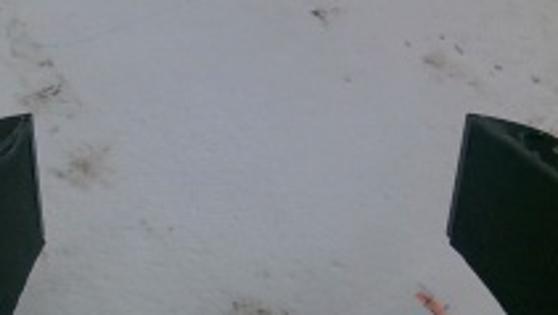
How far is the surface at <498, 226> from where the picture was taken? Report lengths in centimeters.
10
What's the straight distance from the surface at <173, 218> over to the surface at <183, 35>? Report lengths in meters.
0.09
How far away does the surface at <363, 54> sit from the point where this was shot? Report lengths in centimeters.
24
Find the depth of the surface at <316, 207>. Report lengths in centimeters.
18
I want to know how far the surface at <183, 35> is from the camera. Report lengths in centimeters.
23
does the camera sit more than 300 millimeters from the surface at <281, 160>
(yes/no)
no
